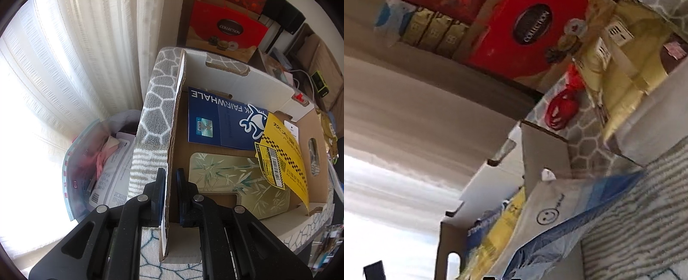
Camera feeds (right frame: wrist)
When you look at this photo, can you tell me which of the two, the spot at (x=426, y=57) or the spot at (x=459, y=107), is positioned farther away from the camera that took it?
spot at (x=426, y=57)
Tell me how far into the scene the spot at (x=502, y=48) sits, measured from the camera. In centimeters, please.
73.3
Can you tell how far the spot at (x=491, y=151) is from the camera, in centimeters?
73.0
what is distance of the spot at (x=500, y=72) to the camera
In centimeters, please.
78.5
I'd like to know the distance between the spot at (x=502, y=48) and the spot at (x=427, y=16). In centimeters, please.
23.6
